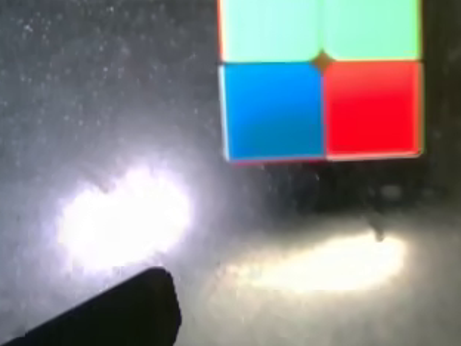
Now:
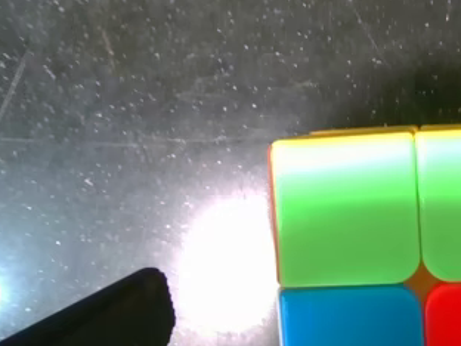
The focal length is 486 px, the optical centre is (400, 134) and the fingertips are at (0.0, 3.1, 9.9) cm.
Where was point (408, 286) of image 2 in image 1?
[312, 64]
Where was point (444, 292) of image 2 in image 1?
[336, 67]
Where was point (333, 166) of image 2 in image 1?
out of view
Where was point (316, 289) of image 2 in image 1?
[249, 64]
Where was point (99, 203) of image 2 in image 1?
[39, 47]
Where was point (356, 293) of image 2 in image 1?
[277, 68]
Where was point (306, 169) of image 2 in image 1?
out of view
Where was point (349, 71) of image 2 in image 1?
out of view
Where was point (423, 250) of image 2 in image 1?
[323, 40]
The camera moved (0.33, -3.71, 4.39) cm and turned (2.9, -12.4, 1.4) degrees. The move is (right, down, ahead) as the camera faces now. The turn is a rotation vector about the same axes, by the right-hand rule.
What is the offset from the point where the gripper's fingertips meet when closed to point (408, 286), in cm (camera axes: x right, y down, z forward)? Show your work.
Same point in image 1: (312, 64)
Lens distortion: small
With the camera's turn undone = (312, 64) rotated by (-2.9, 12.4, -1.4) degrees = (417, 91)
Disparity in y = 91 - 286 = -195 px
Pixels from centre = 91 - 134 = -43 px
Depth = (focal length * move down - pixels from centre * move ahead) / disparity = (486 * (-3.71) - (-43) * 4.39) / (-195) = (-1803.06 - (-188.77)) / (-195) = -1614.29 / (-195) = 8.3 cm
Right of the camera = (x - centre x) * depth / focal length = (408 - 400) * 8.3 / 486 = 0.1 cm
Down from the camera = (y - centre y) * depth / focal length = (286 - 134) * 8.3 / 486 = 2.6 cm
Offset = (right, down, depth) - fingertips = (0.1, 2.6, 8.3) - (0.0, 3.1, 9.9) = (0.1, -0.5, -1.6) cm
Between the fingers? maybe
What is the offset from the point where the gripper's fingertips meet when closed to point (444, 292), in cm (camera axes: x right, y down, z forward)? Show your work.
Same point in image 1: (336, 67)
Lens distortion: small
With the camera's turn undone = (336, 67) rotated by (-2.9, 12.4, -1.4) degrees = (440, 93)
Disparity in y = 93 - 292 = -199 px
Pixels from centre = 93 - 134 = -41 px
Depth = (focal length * move down - pixels from centre * move ahead) / disparity = (486 * (-3.71) - (-41) * 4.39) / (-199) = (-1803.06 - (-179.99)) / (-199) = -1623.07 / (-199) = 8.2 cm
Right of the camera = (x - centre x) * depth / focal length = (444 - 400) * 8.2 / 486 = 0.7 cm
Down from the camera = (y - centre y) * depth / focal length = (292 - 134) * 8.2 / 486 = 2.7 cm
Offset = (right, down, depth) - fingertips = (0.7, 2.7, 8.2) - (0.0, 3.1, 9.9) = (0.7, -0.4, -1.7) cm
Between the fingers? maybe
